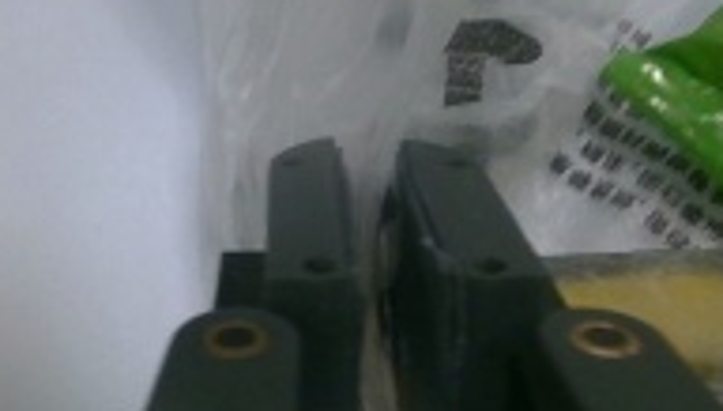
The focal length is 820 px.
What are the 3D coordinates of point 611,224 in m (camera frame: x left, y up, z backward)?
(-0.036, -0.003, -0.122)

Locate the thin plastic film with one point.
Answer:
[355, 111]

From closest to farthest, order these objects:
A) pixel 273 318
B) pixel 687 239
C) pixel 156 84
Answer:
1. pixel 273 318
2. pixel 687 239
3. pixel 156 84

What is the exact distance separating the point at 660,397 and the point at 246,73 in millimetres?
98

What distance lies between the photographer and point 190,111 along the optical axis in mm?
139

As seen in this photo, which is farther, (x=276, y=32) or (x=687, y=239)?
(x=276, y=32)

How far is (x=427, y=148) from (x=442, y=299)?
3.2 cm

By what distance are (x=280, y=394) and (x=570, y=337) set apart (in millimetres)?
25

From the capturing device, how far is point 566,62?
138 mm

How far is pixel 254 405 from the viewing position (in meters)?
0.062

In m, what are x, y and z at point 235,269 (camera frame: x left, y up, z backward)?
(0.013, -0.007, -0.086)

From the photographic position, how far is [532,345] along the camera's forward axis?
71 mm

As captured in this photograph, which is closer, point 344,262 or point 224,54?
point 344,262

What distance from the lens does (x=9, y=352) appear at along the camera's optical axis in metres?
0.126

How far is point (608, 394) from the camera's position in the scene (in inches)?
2.50

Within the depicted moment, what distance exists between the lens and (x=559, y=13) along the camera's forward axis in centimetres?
14.7

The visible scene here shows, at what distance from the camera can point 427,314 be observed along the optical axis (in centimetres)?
8.2

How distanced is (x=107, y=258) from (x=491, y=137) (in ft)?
0.212
